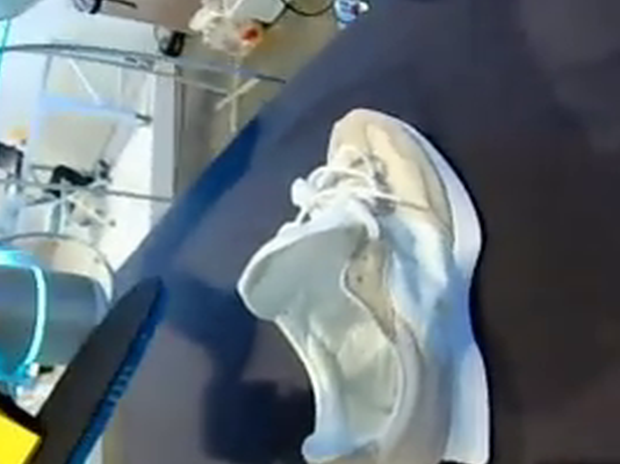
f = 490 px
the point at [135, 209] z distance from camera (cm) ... 308.9
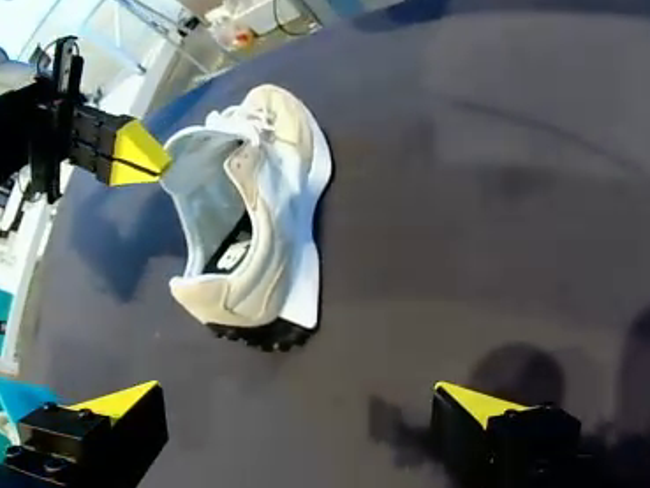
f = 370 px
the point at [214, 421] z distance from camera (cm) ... 34.1
